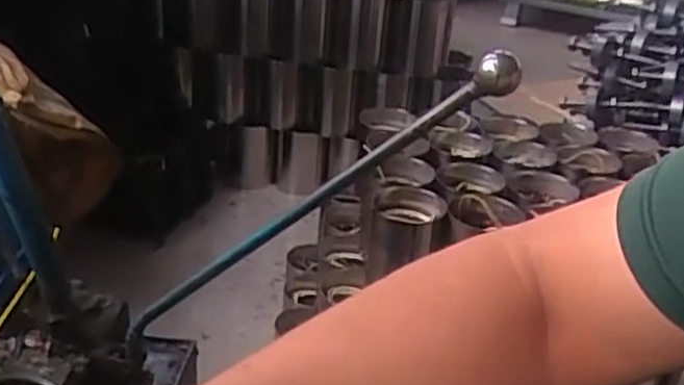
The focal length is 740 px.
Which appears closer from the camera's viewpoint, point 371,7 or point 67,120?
point 67,120

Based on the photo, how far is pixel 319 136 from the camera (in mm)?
1750

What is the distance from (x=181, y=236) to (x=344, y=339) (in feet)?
4.207

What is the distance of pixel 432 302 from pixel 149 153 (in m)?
1.443

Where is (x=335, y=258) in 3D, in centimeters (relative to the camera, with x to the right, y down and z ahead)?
(-0.9, 9.6, 108.5)

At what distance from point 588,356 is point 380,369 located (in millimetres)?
100

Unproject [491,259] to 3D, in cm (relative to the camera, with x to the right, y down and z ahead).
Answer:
(7.7, 3.4, 38.1)

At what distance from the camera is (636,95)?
5.673ft

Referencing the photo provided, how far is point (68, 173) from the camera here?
1.268 m

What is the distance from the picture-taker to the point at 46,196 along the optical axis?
1279mm

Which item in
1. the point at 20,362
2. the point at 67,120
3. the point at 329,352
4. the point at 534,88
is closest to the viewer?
the point at 329,352

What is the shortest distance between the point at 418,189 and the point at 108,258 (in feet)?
2.650

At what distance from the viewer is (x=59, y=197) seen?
4.196 feet

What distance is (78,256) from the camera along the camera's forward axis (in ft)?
4.984

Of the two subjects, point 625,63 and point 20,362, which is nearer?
point 20,362

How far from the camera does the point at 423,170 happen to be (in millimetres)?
1035

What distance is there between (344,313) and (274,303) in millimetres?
1094

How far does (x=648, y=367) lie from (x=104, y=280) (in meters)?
1.358

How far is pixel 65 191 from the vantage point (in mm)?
1283

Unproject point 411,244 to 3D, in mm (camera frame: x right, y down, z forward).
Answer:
(87, 65, 934)

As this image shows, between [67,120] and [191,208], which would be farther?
[191,208]

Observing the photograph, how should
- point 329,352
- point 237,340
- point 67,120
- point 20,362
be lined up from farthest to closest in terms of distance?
1. point 237,340
2. point 67,120
3. point 20,362
4. point 329,352

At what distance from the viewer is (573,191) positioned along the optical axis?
1.017 m
